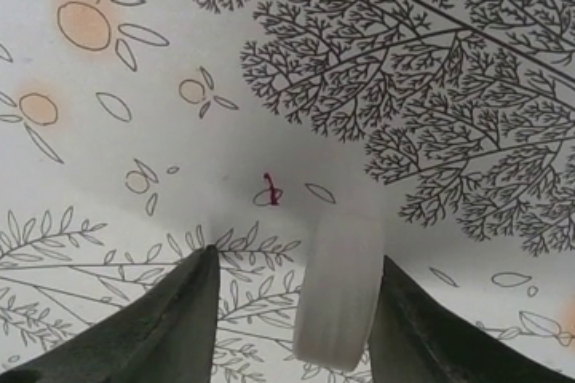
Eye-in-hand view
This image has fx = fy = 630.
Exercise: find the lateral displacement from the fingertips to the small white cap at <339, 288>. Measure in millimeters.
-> Right: 11 millimeters
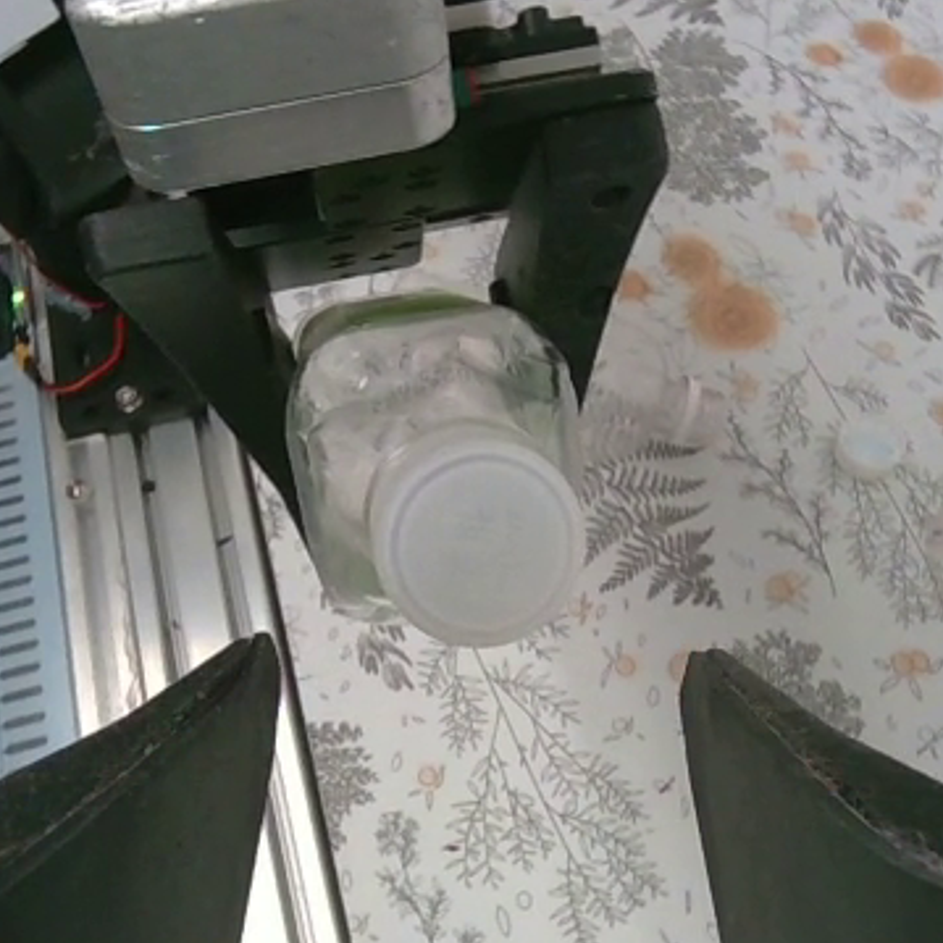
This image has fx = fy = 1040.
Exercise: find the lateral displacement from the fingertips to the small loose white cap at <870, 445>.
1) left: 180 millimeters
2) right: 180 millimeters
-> 2) right: 180 millimeters
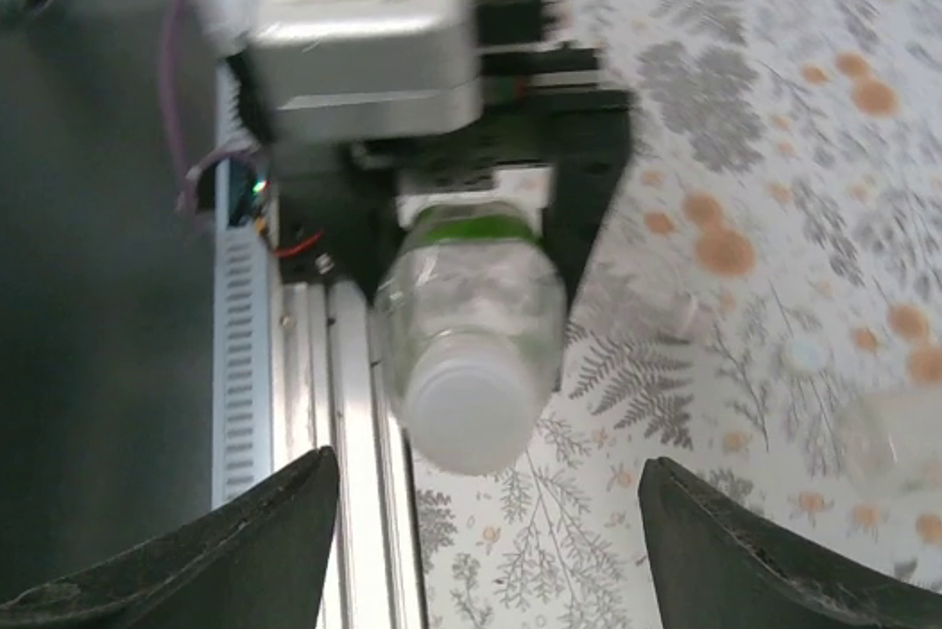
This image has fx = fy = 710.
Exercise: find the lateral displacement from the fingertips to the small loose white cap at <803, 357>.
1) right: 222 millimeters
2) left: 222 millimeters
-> 1) right: 222 millimeters
